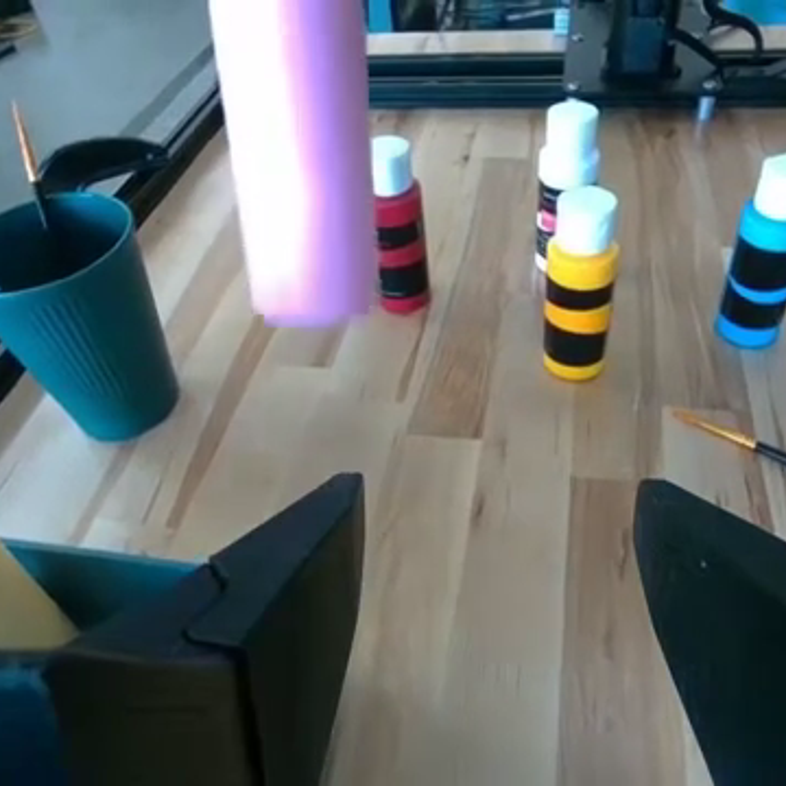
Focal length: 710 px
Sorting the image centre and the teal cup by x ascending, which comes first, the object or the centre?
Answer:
the object
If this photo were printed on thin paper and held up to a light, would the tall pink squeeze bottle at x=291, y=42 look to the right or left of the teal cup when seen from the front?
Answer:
right
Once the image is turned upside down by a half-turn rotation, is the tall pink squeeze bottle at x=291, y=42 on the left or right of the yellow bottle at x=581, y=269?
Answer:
right
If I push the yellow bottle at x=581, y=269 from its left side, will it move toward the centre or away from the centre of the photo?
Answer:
away from the centre
